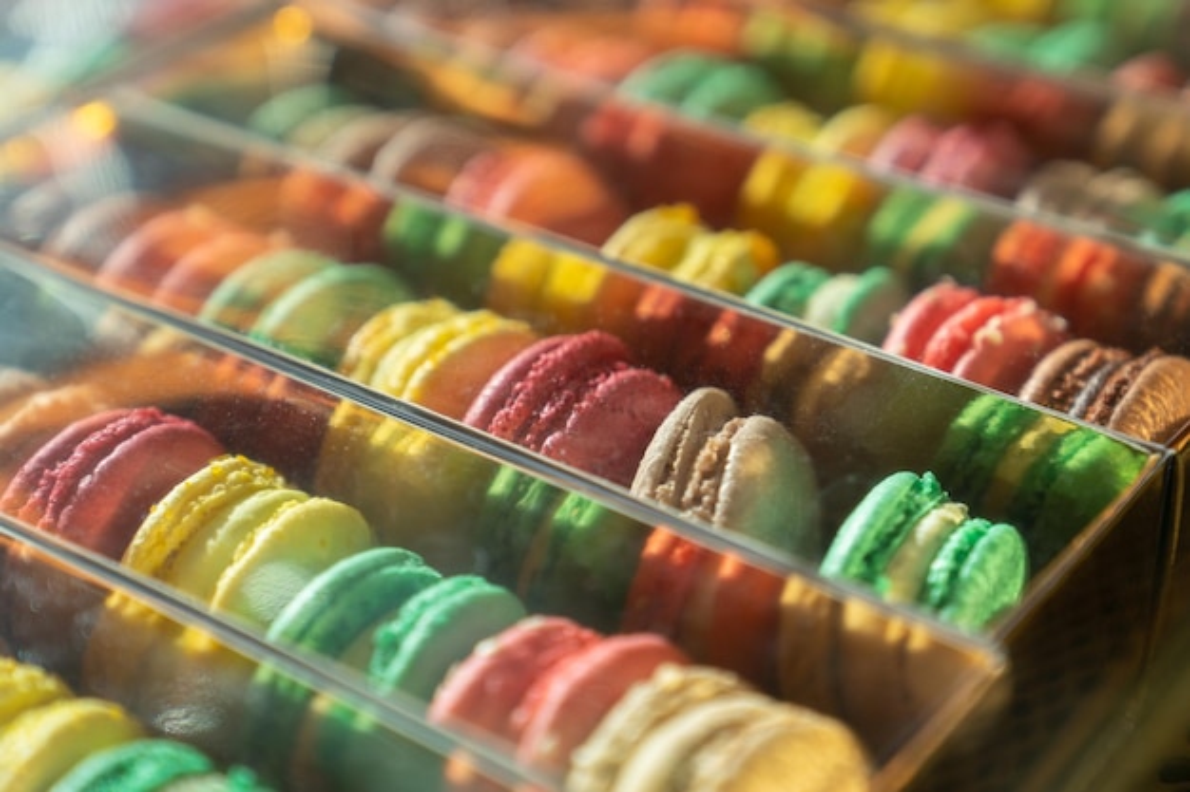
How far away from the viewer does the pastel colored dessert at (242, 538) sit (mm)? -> About 453mm.
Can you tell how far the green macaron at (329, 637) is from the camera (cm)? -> That's 42.3cm.
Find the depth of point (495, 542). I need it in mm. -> Estimated at 447mm.
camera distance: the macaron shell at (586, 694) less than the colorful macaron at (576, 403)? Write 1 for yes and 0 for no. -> 1
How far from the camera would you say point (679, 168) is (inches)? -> That's 23.4in.
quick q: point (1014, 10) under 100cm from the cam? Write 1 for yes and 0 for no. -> 1
